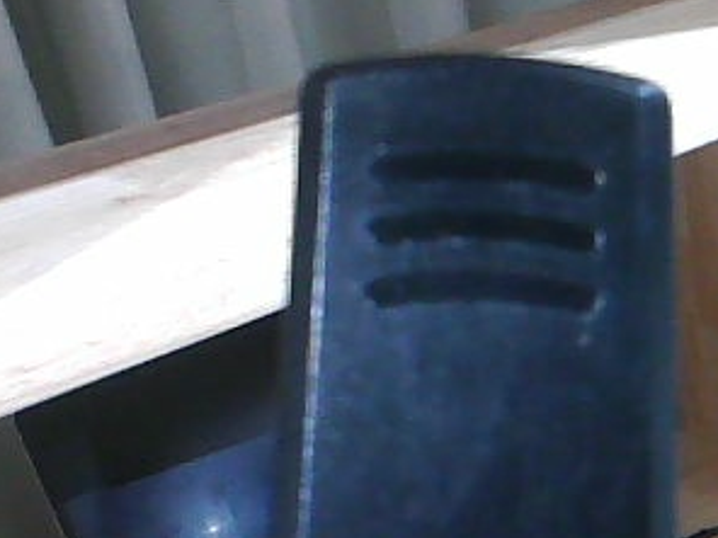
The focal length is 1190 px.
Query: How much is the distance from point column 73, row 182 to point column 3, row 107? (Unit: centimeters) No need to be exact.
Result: 20 centimeters
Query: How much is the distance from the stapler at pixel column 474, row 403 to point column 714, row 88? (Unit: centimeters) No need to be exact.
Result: 40 centimeters
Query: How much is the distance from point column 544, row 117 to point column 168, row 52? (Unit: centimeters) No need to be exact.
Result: 68 centimeters
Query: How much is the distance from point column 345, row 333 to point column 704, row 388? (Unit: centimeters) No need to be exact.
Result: 80 centimeters
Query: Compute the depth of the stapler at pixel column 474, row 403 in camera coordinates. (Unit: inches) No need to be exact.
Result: 4 inches
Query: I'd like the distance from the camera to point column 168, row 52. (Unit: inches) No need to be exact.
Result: 30 inches
